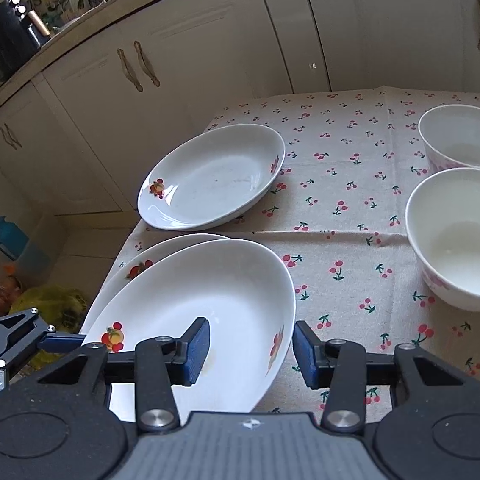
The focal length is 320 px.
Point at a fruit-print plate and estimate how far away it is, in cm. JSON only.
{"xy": [213, 178], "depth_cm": 38.1}
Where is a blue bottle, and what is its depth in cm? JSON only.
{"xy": [13, 241], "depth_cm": 123.3}
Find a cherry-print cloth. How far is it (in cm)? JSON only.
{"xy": [331, 216], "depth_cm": 28.9}
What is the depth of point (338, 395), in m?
0.066
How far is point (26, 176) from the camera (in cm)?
124.8
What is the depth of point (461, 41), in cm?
41.5
